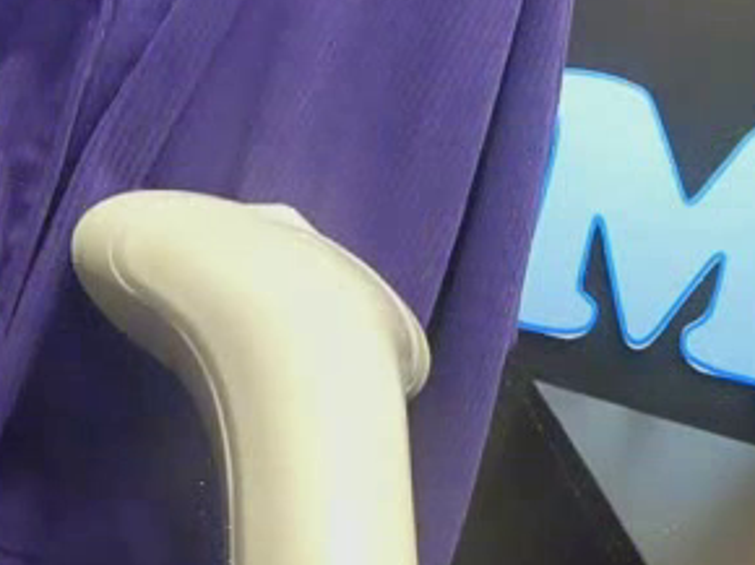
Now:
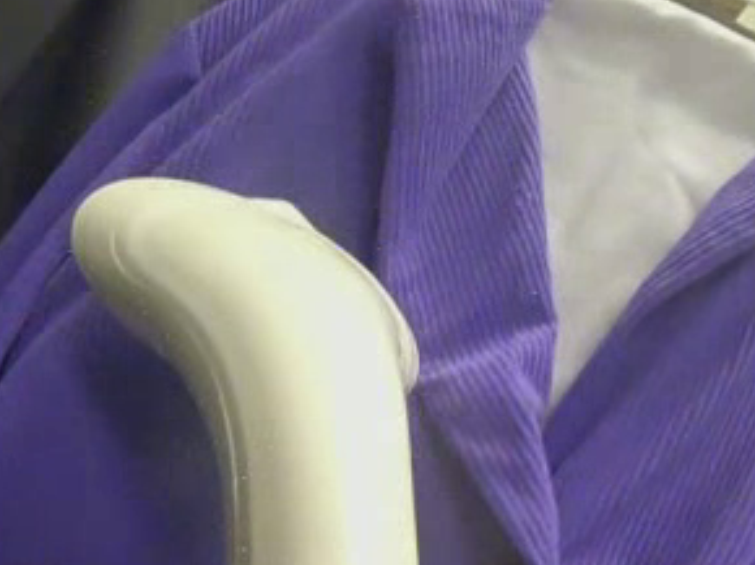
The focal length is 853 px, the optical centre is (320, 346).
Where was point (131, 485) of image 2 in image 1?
out of view
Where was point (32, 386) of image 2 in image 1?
out of view
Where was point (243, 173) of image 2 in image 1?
out of view
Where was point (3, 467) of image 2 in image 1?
out of view
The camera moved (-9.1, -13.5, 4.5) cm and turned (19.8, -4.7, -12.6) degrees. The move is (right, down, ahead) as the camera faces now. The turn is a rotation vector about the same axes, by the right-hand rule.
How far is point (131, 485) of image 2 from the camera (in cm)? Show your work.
Match in image 1: out of view, so can't triangulate
Depth ≈ 24.5 cm
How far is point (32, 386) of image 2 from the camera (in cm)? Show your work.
Match in image 1: out of view, so can't triangulate
Depth ≈ 25.2 cm
